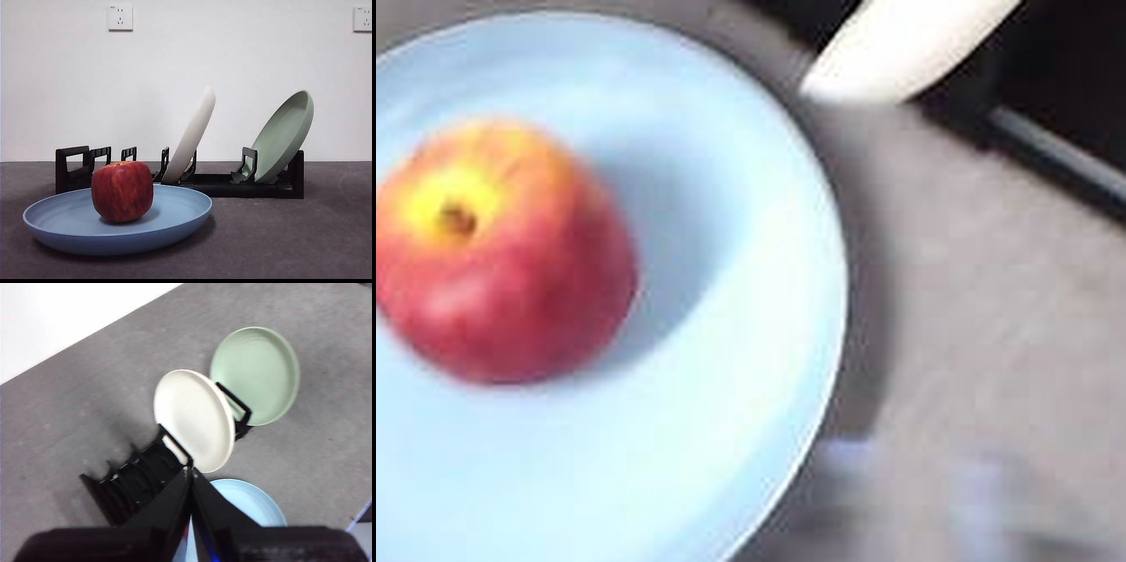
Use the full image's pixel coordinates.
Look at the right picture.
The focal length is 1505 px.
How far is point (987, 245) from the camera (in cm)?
45.9
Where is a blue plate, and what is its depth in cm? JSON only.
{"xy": [544, 480], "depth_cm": 43.3}
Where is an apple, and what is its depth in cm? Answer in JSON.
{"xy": [498, 255], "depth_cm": 39.2}
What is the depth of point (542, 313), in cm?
39.9
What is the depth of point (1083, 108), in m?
0.469
